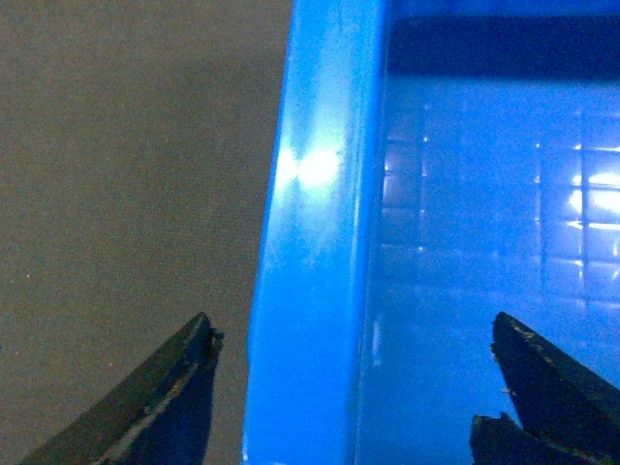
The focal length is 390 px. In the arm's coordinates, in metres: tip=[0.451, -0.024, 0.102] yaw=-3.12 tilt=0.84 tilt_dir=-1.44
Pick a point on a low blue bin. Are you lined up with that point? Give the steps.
Low blue bin: at (444, 188)
Where the gripper would land if it went straight down: (353, 328)
Gap right in the image ≈ 0.050 m
Gap up in the image ≈ 0.086 m
Image right, in the arm's axes = (cos(yaw), sin(yaw)) = (cos(-3.12), sin(-3.12)) = (-1.000, -0.022)
Image up, in the arm's axes = (-sin(yaw), cos(yaw)) = (0.022, -1.000)
Move = gap right × image right + gap up × image up = 0.050 × (-1.000, -0.022) + 0.086 × (0.022, -1.000) = (-0.048, -0.087) m
Target = tip + move = (0.451, -0.024) + (-0.048, -0.087) = (0.403, -0.111) m
Length of the move = √((-0.048)² + (-0.087)²) = 0.099 m
Lined up (within 0.02 m)? 0.099 ≥ 0.02, so no
